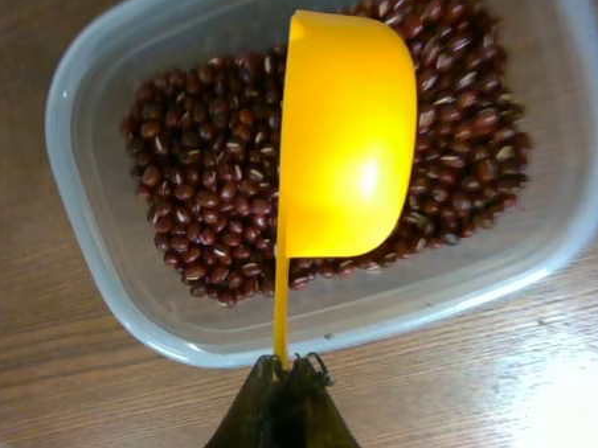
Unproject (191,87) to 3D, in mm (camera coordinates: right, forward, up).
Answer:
(-39, 154, 49)

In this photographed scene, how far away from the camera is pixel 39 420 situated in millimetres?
232

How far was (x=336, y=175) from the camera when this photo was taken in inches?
4.12

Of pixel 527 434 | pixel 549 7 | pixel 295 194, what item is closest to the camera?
pixel 295 194

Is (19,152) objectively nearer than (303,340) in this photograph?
No

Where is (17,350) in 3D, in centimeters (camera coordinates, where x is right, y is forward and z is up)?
(-15.2, 22.6, -6.9)

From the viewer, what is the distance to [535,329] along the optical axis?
0.661 feet

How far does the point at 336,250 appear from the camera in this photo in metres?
0.113

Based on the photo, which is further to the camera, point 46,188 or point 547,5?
point 46,188

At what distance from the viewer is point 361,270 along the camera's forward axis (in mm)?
161

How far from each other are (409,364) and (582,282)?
0.285 feet

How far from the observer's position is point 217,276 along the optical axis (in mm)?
160

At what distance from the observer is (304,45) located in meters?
0.102

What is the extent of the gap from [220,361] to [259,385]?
6.4 cm

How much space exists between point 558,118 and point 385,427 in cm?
16.2

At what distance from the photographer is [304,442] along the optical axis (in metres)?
0.060

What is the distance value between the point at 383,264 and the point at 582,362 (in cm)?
12.1

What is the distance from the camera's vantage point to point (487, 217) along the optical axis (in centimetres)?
15.1

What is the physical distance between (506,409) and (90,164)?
212 mm

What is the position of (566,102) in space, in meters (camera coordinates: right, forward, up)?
(0.079, 0.127, 0.036)

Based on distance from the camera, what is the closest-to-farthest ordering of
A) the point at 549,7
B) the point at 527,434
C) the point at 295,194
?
the point at 295,194, the point at 549,7, the point at 527,434

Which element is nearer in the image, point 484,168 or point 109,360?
point 484,168

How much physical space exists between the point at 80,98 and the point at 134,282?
0.199 feet
